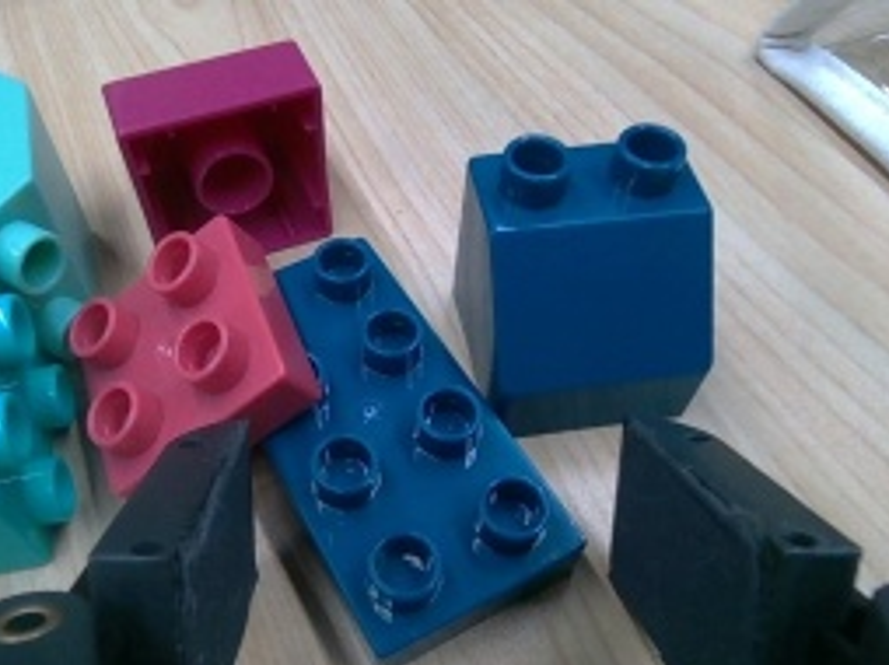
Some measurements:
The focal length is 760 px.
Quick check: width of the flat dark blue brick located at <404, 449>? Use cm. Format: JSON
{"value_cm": 2.8}
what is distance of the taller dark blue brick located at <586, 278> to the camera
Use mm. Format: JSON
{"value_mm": 105}
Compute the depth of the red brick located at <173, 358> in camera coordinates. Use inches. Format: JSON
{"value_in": 4.0}
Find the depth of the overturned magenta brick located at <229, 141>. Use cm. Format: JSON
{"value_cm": 12.0}
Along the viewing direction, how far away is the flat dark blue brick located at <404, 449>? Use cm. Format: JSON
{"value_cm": 10.6}
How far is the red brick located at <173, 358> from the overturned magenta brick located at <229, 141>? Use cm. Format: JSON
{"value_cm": 4.0}
